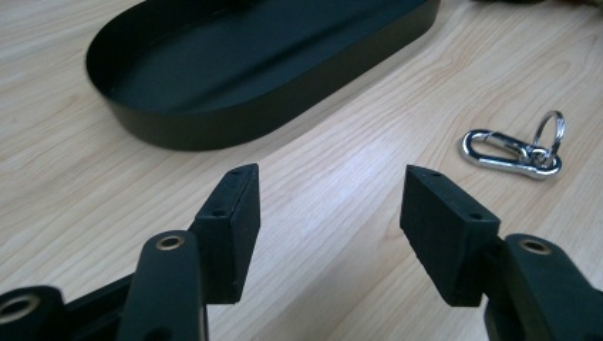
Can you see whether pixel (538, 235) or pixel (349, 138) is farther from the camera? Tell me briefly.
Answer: Pixel (349, 138) is further.
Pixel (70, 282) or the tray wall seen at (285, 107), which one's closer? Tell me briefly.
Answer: I'd say pixel (70, 282).
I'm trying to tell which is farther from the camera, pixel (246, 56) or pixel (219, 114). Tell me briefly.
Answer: Pixel (246, 56) is more distant.
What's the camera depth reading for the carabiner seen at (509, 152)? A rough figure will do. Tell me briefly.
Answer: About 17 centimetres from the camera.
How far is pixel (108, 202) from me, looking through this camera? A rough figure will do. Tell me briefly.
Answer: Maybe 17 centimetres.
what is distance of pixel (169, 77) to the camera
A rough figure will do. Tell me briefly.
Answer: Maybe 22 centimetres.
